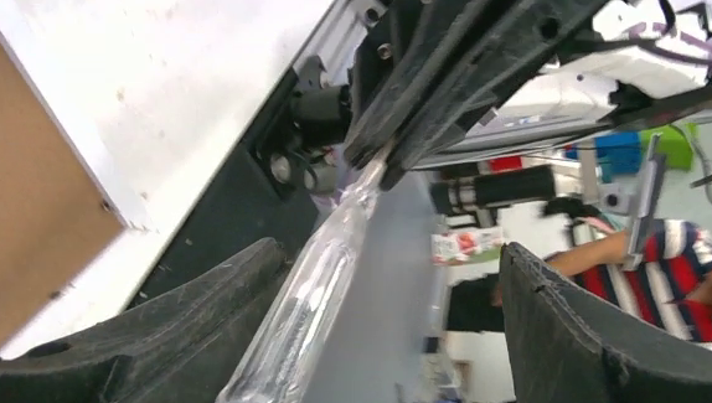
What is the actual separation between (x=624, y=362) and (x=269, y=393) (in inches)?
2.35

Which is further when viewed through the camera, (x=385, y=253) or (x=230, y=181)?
(x=385, y=253)

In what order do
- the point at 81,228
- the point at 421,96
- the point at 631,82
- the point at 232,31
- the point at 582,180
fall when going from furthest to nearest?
the point at 582,180 → the point at 232,31 → the point at 631,82 → the point at 81,228 → the point at 421,96

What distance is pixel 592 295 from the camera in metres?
0.095

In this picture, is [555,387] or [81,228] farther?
[81,228]

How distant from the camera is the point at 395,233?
0.824 metres

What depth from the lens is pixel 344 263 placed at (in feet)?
0.396

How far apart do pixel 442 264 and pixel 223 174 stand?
59.7cm

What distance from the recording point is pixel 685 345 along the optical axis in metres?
0.074

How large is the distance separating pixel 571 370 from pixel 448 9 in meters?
0.130

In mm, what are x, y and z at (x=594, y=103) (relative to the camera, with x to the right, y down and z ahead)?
(230, -94, 493)

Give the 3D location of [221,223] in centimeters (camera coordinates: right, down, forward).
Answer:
(-11.0, 1.8, 46.0)

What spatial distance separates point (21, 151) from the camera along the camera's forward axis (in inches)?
11.52

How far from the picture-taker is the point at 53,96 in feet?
1.014

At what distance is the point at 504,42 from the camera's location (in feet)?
0.580

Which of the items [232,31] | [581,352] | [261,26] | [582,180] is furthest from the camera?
[582,180]

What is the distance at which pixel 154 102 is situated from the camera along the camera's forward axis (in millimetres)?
409

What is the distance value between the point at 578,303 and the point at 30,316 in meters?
0.282

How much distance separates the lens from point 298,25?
0.625 metres

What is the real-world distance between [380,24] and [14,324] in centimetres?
22.9

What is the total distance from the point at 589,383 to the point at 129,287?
35.0 centimetres

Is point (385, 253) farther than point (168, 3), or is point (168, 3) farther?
point (385, 253)

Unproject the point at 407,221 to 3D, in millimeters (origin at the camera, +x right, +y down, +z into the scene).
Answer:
(86, 32, 879)
